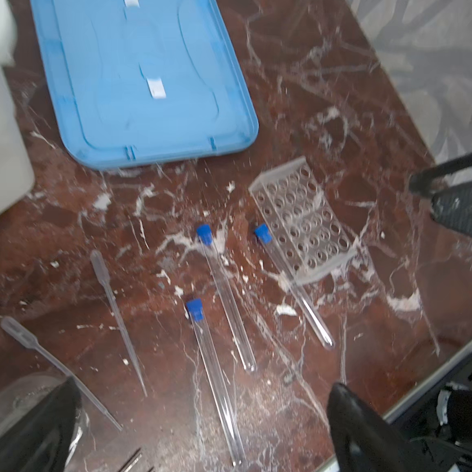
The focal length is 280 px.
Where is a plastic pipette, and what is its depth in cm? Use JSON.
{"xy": [16, 330], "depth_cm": 25.0}
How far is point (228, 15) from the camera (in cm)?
43.6
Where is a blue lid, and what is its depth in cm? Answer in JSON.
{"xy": [146, 84], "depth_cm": 35.2}
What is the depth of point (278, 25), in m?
0.464
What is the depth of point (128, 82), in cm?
34.4
